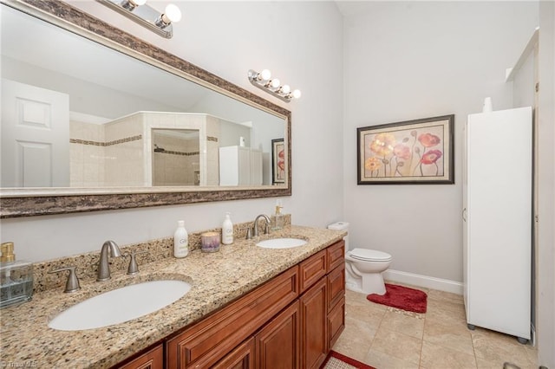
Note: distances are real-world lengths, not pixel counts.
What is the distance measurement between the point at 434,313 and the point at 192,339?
7.74 ft

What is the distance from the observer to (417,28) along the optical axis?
2.79m

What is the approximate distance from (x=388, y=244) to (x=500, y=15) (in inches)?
102

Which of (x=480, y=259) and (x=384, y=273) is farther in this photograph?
(x=384, y=273)

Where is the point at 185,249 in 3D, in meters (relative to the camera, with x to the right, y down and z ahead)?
(-0.46, 0.32, 1.20)

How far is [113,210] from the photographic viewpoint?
40.1 inches

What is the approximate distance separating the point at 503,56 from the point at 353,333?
2.96 m

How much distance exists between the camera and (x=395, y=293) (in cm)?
258

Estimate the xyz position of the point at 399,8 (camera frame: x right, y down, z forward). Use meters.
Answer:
(1.45, -2.10, 2.88)

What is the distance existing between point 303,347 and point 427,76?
2.97m

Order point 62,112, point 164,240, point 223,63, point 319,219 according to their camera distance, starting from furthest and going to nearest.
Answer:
1. point 319,219
2. point 223,63
3. point 164,240
4. point 62,112

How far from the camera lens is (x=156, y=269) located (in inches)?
40.2

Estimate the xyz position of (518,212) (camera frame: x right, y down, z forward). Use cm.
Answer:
(174, 20, 175)

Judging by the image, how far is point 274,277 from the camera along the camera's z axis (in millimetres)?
1078

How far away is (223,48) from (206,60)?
18 centimetres

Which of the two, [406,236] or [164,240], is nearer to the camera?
[164,240]

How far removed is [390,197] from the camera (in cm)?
293

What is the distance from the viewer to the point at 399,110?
9.43 feet

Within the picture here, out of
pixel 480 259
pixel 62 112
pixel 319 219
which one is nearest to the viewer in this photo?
pixel 62 112

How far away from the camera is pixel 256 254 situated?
126cm

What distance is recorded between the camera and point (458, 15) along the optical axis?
8.41 feet

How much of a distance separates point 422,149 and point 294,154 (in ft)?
5.05

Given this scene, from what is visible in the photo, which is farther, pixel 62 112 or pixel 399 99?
pixel 399 99
